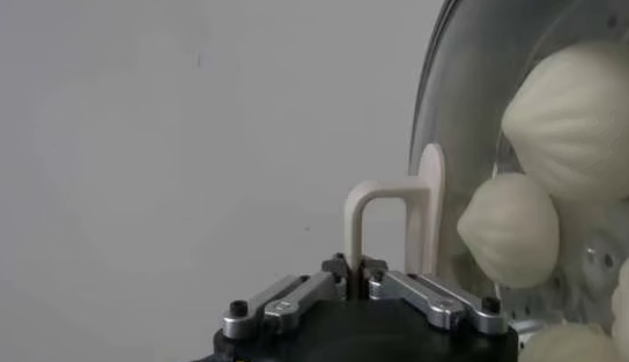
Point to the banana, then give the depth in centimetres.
Banana not found
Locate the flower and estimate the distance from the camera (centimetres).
No flower in this image
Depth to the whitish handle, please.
54.2 cm
